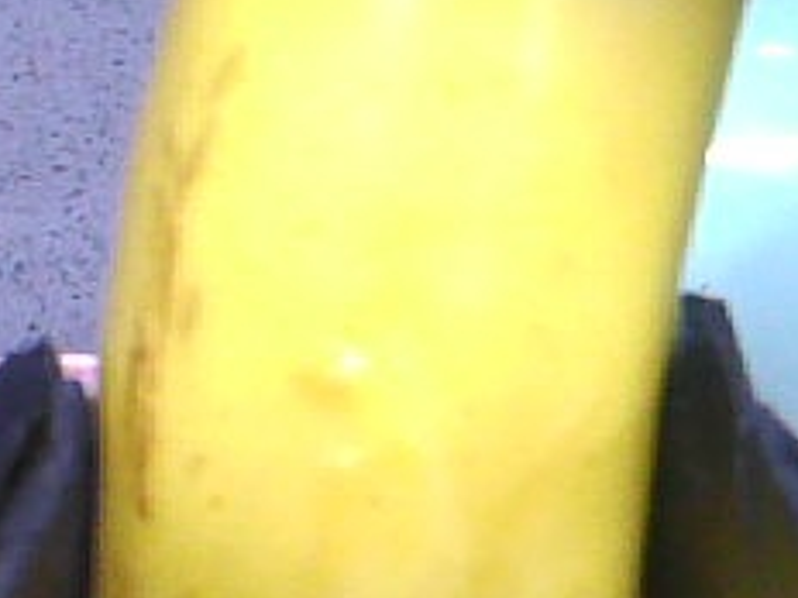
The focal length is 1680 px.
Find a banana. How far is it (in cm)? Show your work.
Position in the image: (411, 194)
Edges: (104, 421), (643, 490)
Apparent size = sqrt((643 - 104)^2 + (490 - 421)^2) = 543 px
Real size: about 3.5 cm
Distance = focal length * real size / apparent size = 1680 * 3.5 / 543 = 10.8 cm
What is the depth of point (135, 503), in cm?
10.6
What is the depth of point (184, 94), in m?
0.105
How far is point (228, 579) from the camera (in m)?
0.101
